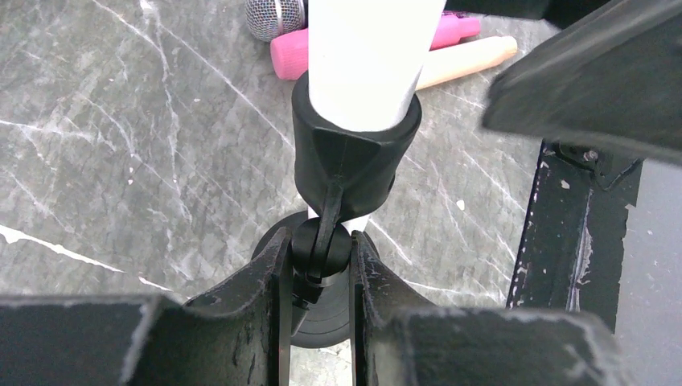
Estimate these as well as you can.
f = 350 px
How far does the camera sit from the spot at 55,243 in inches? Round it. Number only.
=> 11
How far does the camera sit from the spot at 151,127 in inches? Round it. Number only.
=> 12
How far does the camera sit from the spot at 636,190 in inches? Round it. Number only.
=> 16
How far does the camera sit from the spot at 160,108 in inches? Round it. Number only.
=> 12
